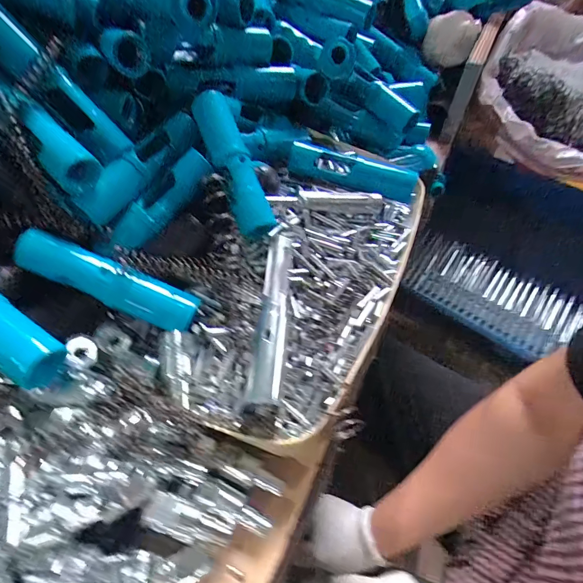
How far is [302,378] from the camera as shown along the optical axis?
0.261 m

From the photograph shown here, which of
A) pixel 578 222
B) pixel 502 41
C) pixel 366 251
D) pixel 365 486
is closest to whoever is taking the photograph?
pixel 366 251

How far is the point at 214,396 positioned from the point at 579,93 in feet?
3.895

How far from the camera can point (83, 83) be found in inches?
11.62

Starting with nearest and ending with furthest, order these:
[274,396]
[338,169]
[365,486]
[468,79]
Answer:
1. [274,396]
2. [338,169]
3. [365,486]
4. [468,79]

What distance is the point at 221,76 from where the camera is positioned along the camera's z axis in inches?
13.92

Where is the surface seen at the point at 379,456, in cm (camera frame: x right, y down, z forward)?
(10.8, 20.4, 45.5)

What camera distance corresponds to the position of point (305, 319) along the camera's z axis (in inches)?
11.28

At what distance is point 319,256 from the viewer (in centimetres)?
31.3

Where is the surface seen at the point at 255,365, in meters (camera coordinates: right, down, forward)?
(-0.025, 0.051, 0.255)

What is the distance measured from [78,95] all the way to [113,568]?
1.068 ft

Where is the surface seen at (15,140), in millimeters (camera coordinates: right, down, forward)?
(-185, -101, 247)

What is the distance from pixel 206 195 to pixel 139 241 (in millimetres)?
64

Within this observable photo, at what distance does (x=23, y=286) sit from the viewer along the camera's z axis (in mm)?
252

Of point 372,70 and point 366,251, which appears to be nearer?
point 366,251

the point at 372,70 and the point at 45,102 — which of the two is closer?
the point at 45,102

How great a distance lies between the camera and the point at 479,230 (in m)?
0.730

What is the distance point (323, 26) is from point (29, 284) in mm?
463

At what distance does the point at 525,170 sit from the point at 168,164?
0.645 meters

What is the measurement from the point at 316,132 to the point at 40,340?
1.159ft

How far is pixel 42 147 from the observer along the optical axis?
0.815 ft

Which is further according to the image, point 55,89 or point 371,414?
point 371,414

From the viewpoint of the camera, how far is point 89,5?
28.2 cm
